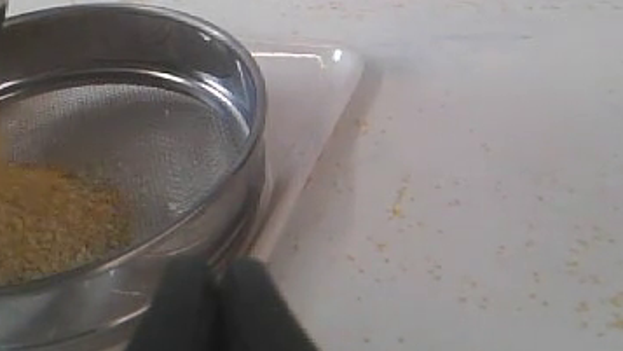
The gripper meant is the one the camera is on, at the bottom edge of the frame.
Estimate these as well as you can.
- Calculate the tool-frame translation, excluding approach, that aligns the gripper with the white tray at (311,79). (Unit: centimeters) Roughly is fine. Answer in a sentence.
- You'd move 6 centimetres to the right and 8 centimetres down.
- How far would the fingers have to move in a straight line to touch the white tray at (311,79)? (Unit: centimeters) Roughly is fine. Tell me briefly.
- About 35 centimetres from the white tray.
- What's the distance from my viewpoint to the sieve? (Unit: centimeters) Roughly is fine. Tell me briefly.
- Depth: 47 centimetres.
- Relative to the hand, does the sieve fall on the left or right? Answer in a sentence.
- The answer is left.
